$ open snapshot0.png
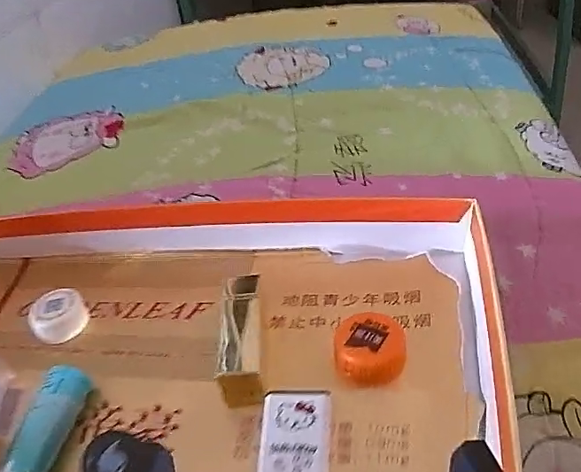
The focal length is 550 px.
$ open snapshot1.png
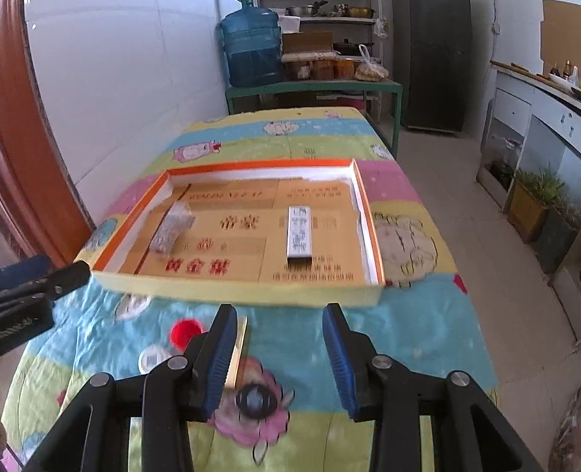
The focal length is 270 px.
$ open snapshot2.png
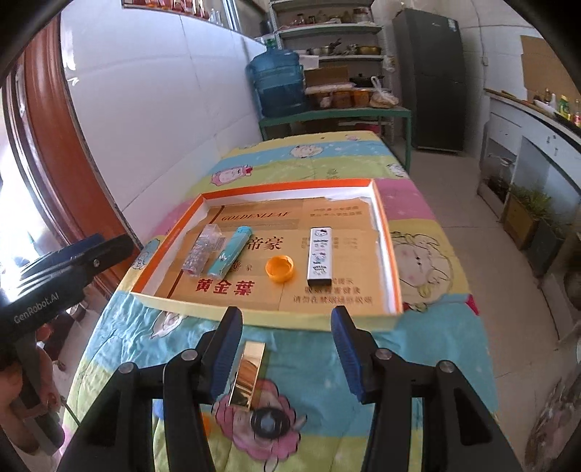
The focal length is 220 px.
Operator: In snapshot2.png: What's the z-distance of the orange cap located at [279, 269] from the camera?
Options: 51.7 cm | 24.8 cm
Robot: 24.8 cm
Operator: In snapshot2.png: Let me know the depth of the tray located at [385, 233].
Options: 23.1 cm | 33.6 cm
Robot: 23.1 cm
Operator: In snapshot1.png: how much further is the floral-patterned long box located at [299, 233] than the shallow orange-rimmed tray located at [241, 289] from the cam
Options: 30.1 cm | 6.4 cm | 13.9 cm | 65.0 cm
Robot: 6.4 cm
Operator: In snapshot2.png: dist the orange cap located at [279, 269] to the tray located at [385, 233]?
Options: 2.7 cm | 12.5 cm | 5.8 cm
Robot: 12.5 cm
